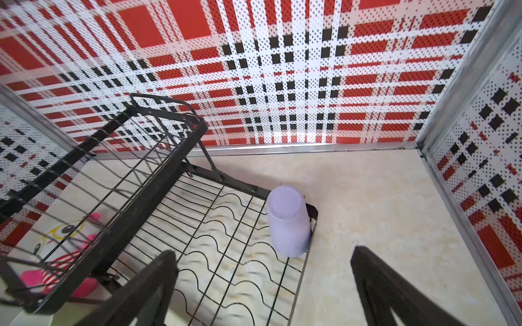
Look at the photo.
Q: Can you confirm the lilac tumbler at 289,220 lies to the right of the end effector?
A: yes
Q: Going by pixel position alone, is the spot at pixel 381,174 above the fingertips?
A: yes
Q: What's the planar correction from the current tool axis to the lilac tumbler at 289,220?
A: 3.9 cm to the right, 11.5 cm down
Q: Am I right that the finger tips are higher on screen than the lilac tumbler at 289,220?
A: no
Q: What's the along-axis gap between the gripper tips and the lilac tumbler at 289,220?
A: 15.1 cm
